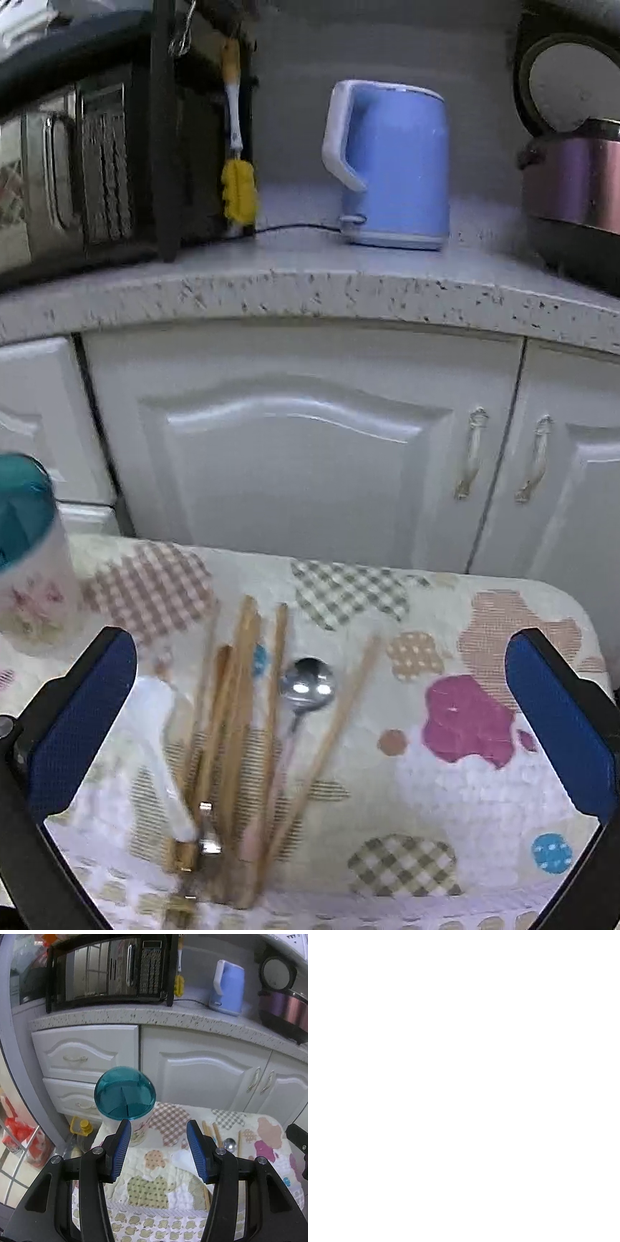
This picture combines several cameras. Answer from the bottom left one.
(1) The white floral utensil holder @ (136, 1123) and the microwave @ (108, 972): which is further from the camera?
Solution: I think the microwave.
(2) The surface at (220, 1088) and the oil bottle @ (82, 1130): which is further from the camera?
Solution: I think the oil bottle @ (82, 1130).
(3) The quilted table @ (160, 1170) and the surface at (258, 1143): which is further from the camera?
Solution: I think the surface at (258, 1143).
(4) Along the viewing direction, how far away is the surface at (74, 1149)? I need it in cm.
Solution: It's about 72.7 cm away.
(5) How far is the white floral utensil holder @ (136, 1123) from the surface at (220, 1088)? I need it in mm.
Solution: Best guess: 359 mm.
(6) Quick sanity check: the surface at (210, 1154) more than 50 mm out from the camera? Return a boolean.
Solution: true
